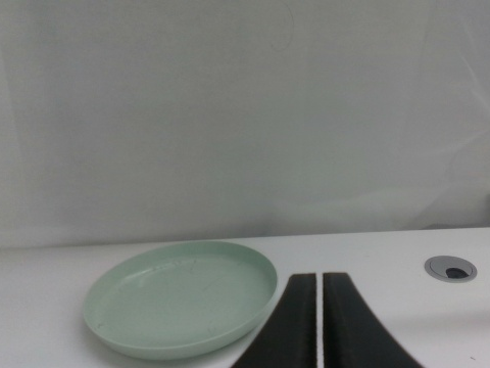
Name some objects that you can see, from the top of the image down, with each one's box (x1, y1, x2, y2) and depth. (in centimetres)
1. light green plate: [84, 241, 277, 360], 46.9 cm
2. gray cable grommet: [425, 256, 477, 283], 51.9 cm

